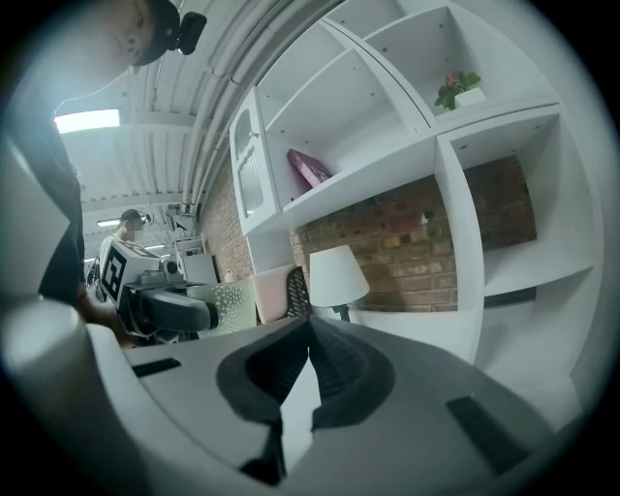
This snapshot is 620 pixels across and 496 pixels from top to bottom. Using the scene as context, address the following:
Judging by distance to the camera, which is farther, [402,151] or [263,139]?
[263,139]

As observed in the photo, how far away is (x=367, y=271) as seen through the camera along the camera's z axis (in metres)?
0.58

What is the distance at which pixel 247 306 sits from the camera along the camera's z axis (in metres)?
0.14

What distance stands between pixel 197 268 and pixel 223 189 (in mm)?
1414

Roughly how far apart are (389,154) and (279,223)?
0.43 m

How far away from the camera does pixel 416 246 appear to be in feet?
1.46

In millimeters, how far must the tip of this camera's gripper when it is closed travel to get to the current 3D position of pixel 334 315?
605

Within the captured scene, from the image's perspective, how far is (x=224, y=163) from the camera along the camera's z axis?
5.136 feet

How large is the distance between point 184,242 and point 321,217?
3.13 m

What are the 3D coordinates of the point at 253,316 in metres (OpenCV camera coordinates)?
(-0.063, 0.078, 0.146)

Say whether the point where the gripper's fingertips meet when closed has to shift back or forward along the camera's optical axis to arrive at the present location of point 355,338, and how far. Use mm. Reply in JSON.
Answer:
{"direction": "back", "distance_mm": 34}

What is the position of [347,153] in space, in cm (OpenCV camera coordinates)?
(13.9, -34.5, 49.0)

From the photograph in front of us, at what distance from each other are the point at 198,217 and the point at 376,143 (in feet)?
13.12

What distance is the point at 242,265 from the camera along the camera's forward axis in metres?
1.48

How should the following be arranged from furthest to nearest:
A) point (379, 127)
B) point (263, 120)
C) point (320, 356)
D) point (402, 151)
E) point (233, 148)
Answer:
point (233, 148) > point (263, 120) > point (379, 127) > point (402, 151) > point (320, 356)

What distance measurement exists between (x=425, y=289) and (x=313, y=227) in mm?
563

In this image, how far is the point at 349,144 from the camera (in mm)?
478

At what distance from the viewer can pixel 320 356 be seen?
0.293 ft

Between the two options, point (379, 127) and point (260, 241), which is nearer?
point (379, 127)

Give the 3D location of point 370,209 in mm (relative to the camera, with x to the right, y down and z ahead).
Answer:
(234, -138, 536)

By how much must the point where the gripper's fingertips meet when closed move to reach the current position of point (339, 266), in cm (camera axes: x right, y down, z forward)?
(9.7, 1.4, 33.8)

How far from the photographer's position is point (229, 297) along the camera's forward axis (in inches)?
4.78

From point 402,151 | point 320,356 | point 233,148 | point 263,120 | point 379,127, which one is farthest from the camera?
point 233,148

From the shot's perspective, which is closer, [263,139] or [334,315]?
[263,139]

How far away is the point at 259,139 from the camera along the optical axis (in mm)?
430

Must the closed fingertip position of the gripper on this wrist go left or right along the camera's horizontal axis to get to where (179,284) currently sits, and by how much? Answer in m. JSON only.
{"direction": "left", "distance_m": 0.179}

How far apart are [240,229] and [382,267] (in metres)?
1.31
